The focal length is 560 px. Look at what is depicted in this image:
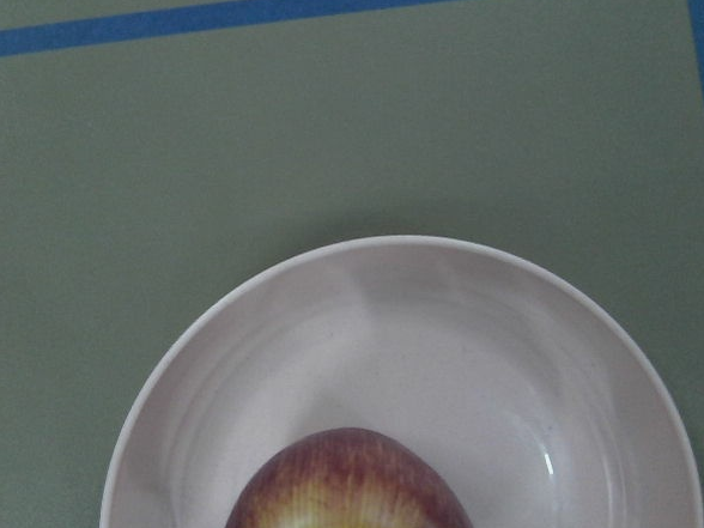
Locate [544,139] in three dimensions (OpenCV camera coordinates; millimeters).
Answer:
(74, -48, 215)

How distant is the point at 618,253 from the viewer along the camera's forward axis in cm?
21.5

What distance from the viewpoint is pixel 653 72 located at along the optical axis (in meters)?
0.218

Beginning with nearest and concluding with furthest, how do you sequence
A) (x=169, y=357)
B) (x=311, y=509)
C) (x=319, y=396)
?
1. (x=311, y=509)
2. (x=169, y=357)
3. (x=319, y=396)

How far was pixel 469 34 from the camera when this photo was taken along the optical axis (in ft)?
0.705

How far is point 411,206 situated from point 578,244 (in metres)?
0.066

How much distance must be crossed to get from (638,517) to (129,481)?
17.5 cm

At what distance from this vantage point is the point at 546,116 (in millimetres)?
215

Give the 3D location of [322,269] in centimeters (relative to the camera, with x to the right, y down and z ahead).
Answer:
(-1.0, 0.2, 18.5)

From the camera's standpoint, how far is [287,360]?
19.9 cm

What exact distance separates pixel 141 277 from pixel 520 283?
0.137 metres

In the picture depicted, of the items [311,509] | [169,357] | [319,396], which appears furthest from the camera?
[319,396]

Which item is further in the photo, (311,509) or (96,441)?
(96,441)

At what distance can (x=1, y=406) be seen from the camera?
20.2 centimetres

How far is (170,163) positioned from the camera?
0.208 m

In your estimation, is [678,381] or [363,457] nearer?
[363,457]

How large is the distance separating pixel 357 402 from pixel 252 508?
5.6 centimetres

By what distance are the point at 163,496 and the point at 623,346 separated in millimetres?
166

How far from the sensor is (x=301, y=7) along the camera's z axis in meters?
0.212

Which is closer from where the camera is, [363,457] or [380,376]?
[363,457]

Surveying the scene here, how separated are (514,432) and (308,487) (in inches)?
3.34

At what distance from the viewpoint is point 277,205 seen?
0.210m

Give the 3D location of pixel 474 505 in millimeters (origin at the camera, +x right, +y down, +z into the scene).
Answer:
(45, 88, 202)
